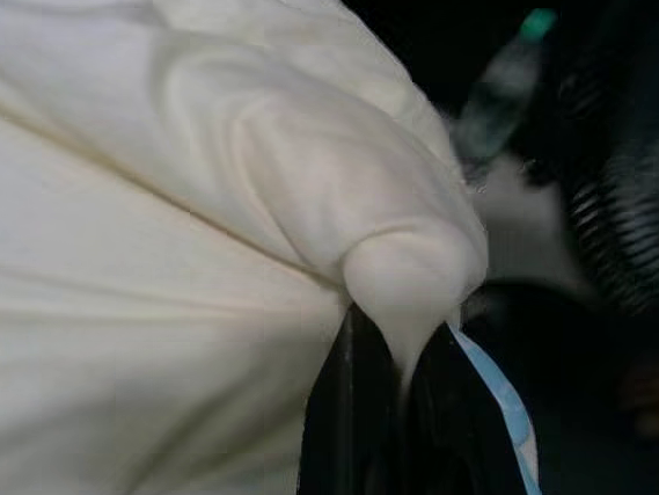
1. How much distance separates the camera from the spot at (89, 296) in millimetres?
94
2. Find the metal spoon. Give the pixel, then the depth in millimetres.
No metal spoon in this image.
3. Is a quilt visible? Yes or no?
Yes.
